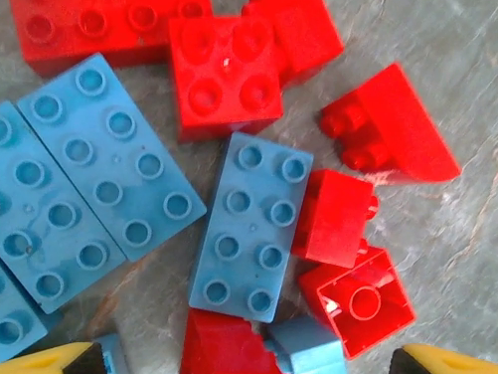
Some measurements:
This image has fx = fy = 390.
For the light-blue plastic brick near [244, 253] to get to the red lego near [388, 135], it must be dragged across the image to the right.
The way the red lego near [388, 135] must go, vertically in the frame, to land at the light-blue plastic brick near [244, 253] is down.
